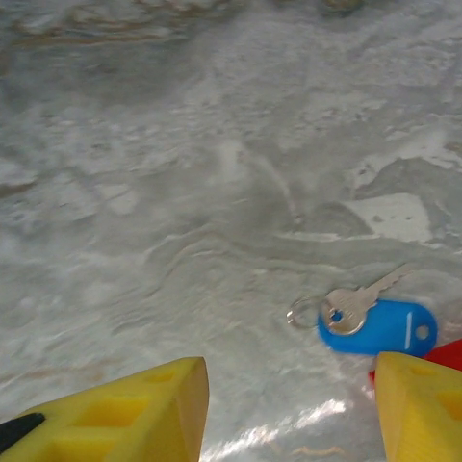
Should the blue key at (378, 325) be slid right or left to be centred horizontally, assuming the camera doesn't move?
left
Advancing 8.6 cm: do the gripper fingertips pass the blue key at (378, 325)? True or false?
true
